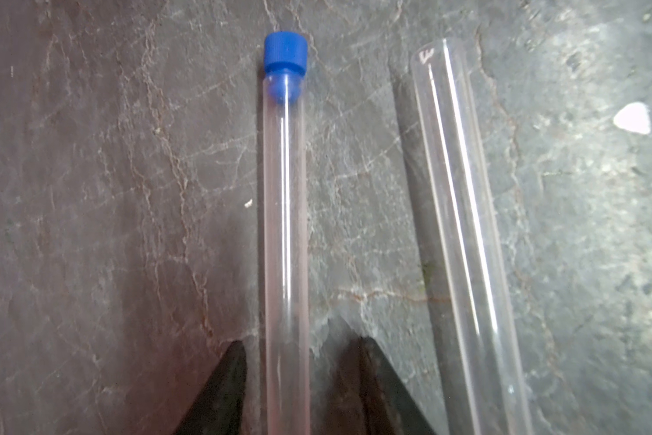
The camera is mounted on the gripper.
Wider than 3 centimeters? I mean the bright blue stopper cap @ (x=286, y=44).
no
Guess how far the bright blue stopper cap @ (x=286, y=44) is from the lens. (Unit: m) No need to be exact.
0.10 meters, roughly.
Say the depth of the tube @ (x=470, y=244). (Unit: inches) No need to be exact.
Close to 4 inches.
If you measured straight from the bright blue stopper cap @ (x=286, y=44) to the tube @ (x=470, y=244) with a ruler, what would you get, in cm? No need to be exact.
~9 centimeters
